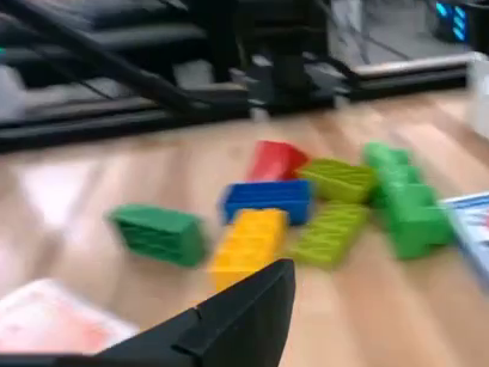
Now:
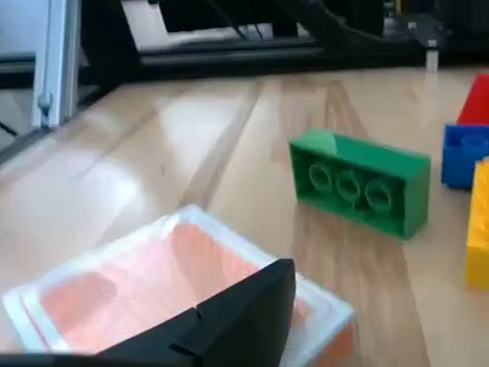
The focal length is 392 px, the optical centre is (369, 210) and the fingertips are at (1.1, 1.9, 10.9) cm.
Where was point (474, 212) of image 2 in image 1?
[221, 248]
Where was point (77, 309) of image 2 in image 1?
out of view
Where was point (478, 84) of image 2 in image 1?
[258, 149]
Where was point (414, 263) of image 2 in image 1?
[191, 283]
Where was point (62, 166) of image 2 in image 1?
out of view
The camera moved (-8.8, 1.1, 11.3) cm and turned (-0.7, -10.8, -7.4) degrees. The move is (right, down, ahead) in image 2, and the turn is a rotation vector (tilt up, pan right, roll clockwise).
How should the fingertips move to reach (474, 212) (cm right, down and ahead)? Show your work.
In image 1: (221, 248)
Lens distortion: small
Corrected for the turn = (221, 248) rotated by (0.7, 10.8, 7.4) degrees = (298, 228)
Disparity in x = 298 - 474 = -176 px
Pixels from centre = 298 - 369 = -71 px
Depth = (focal length * move right - pixels from centre * move ahead) / disparity = (392 * (-8.8) - (-71) * 11.3) / (-176) = (-3449.6 - (-802.3)) / (-176) = -2647.3 / (-176) = 15.0 cm
Right of the camera = (x - centre x) * depth / focal length = (474 - 369) * 15.0 / 392 = 4.0 cm
Down from the camera = (y - centre y) * depth / focal length = (212 - 210) * 15.0 / 392 = 0.1 cm
Offset = (right, down, depth) - fingertips = (4.0, 0.1, 15.0) - (1.1, 1.9, 10.9) = (2.9, -1.8, 4.1) cm
Is that point where the fingertips would close? no
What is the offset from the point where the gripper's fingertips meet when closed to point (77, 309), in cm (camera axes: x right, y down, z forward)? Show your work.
In image 1: out of view, so can't triangulate
Depth ≈ 11.7 cm
Right of the camera = (x - centre x) * depth / focal length = (77 - 369) * 11.7 / 392 = -8.7 cm
Down from the camera = (y - centre y) * depth / focal length = (309 - 210) * 11.7 / 392 = 3.0 cm
Offset = (right, down, depth) - fingertips = (-8.7, 3.0, 11.7) - (1.1, 1.9, 10.9) = (-9.8, 1.1, 0.8) cm
Is that point where the fingertips would close? no
